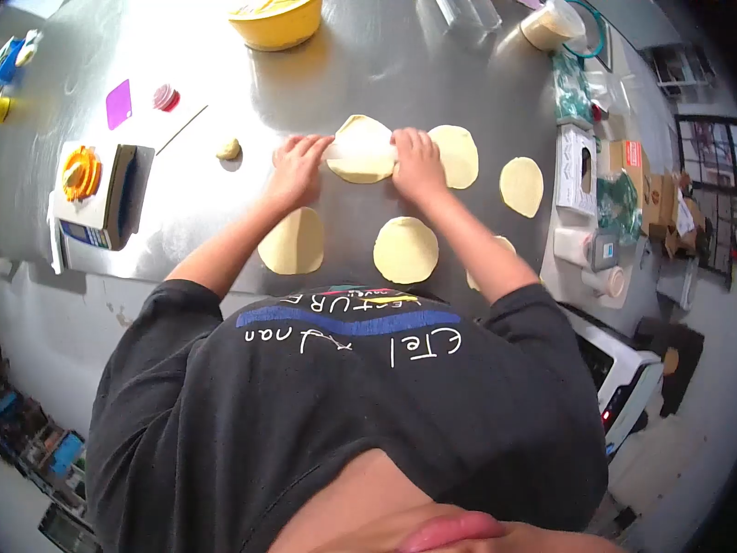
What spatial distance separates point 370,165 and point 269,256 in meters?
0.233

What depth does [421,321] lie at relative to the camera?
0.225 meters

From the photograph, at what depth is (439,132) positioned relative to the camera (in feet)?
1.485

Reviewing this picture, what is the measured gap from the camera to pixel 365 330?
0.734 feet

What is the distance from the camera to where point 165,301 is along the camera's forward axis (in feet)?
0.801

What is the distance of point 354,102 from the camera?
52.7 cm

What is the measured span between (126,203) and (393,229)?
52.6 centimetres

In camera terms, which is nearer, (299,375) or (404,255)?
(299,375)

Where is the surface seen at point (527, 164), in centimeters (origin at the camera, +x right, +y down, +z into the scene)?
(33.9, -23.2, 49.1)

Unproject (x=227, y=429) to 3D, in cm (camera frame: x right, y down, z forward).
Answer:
(-8.0, 8.9, 13.1)

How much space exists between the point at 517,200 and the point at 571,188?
20.3 centimetres

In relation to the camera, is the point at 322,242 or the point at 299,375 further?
the point at 322,242

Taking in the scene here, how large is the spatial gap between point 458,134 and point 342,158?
0.727 ft

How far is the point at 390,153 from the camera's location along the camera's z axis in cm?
46.1

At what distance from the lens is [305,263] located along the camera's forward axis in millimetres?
481

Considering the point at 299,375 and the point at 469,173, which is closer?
the point at 299,375

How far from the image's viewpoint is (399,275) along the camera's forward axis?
1.672 ft

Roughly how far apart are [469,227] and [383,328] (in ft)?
0.716

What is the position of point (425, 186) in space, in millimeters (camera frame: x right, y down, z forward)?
(81, -125, 379)

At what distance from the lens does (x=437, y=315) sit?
0.230 metres

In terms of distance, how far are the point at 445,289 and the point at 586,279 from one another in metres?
0.451
